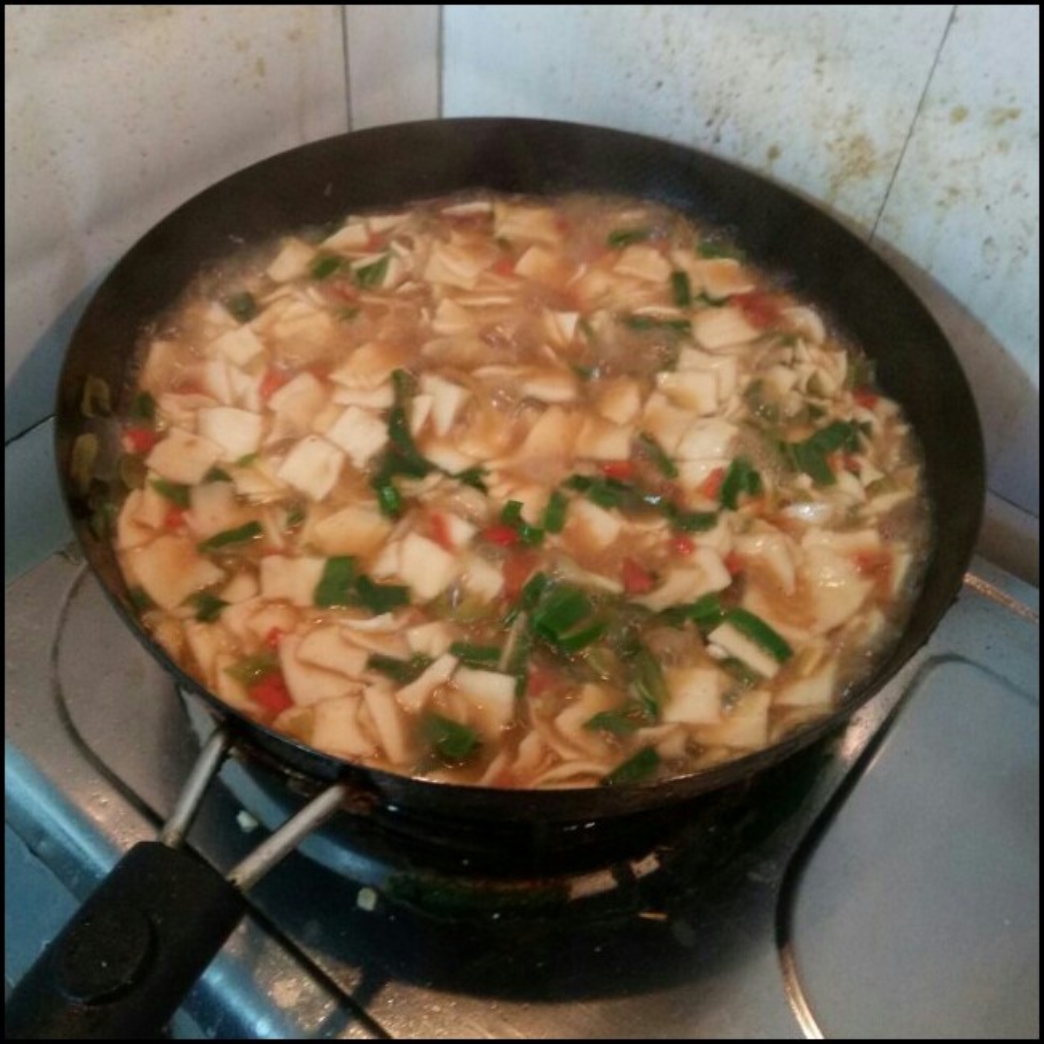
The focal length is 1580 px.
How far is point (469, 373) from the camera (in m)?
0.57
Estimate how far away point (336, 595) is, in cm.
50.7
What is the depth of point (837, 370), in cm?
58.0
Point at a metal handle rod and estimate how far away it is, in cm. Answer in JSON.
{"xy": [195, 789], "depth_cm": 43.2}
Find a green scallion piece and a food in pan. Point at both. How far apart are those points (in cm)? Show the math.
Green scallion piece: at (760, 633), depth ~ 50.2 cm
Food in pan: at (519, 497), depth ~ 53.3 cm
Gap across the image ~ 8.8 cm
Depth gap = 53.3 - 50.2 = 3.1 cm
Straight-line distance = sqrt(gap across the image**2 + depth gap**2) = sqrt(8.8**2 + 3.1**2) = 9.3 cm
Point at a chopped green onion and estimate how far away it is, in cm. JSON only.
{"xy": [821, 450], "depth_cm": 55.8}
